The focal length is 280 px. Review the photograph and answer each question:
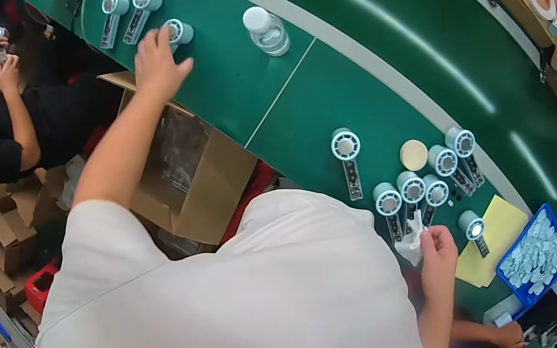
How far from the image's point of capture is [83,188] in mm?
322

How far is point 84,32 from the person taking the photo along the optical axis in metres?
0.612

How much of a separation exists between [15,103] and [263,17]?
930mm

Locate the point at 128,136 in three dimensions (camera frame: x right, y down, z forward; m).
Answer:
(-0.223, -0.056, 0.376)

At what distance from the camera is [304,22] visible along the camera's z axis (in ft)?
1.832

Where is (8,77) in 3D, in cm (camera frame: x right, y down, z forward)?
(-93.4, -33.8, 60.3)

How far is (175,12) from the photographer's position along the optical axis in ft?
1.883

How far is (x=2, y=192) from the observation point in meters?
1.434

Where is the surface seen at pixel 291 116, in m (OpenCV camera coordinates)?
(0.031, -0.125, 0.612)

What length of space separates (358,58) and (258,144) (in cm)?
29.8

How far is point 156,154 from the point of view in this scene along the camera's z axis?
1274mm

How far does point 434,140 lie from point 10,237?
321.8cm

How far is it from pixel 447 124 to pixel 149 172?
1.266 m

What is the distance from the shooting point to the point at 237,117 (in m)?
0.630

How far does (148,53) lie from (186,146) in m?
0.826

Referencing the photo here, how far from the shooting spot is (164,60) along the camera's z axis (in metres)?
0.461

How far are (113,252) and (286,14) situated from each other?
57.5cm

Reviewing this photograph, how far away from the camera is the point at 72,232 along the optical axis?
25.4cm
